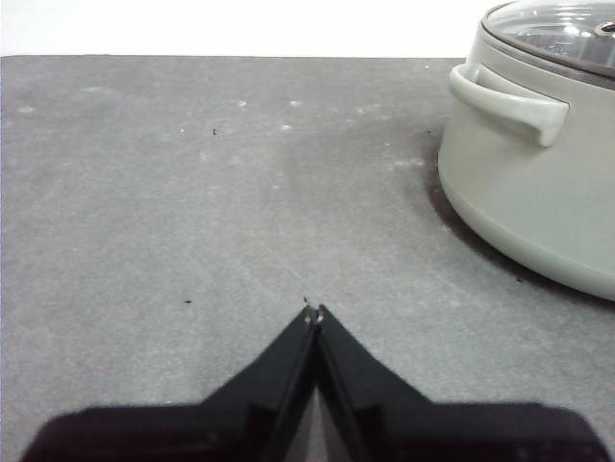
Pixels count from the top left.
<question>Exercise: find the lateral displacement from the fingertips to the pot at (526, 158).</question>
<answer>The left/right displacement of the pot at (526, 158) relative to the tool tip is 12.2 cm right.</answer>
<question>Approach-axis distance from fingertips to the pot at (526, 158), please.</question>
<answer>The forward offset of the pot at (526, 158) from the gripper's fingertips along the gripper's pointing direction is 13.7 cm.</answer>
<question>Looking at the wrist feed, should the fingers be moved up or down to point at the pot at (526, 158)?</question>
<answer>Going by the hand-eye camera, the hand must shift toward the pot at (526, 158) up.</answer>
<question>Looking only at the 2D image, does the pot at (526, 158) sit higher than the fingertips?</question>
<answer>Yes.</answer>
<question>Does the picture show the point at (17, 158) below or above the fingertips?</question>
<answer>The point at (17, 158) appears above the fingertips in the picture.</answer>
